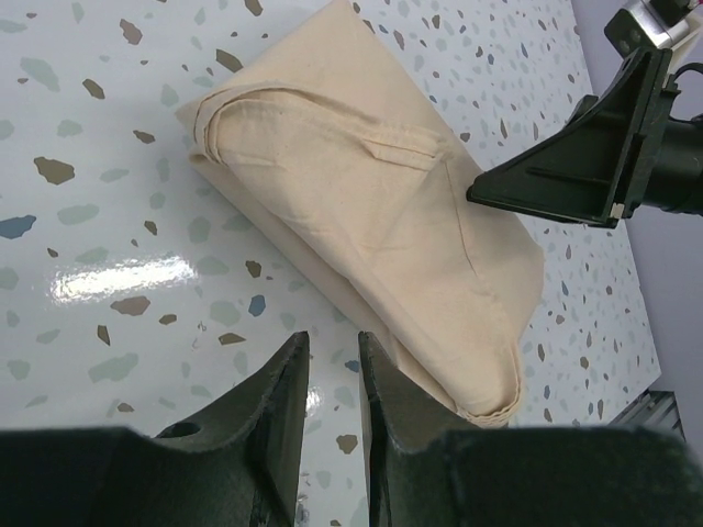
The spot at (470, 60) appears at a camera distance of 50.3cm.
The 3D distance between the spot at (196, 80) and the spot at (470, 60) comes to 33.9cm.
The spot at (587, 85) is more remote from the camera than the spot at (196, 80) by 38.4cm.
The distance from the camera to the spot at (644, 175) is 25.6cm.
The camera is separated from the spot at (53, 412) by 22.7cm.
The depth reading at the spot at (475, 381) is 30.8cm.
